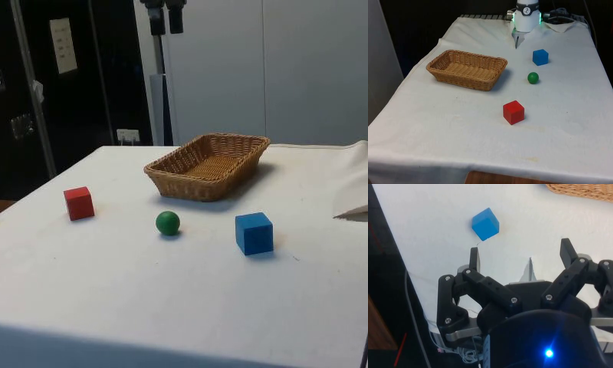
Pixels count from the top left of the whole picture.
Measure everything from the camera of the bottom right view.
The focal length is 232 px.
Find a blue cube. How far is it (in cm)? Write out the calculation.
Pixel: (485, 224)
Opposite edges: (478, 213), (492, 236)
Apparent span = √((492 − 478)² + (236 − 213)²) = 27 px
Physical span ≈ 6.9 cm
Distance from the camera = focal length × physical span / apparent span = 232 × 6.9 / 27 = 59.3 cm
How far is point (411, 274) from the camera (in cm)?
73.9
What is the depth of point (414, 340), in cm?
111.8
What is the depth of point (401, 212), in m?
0.599
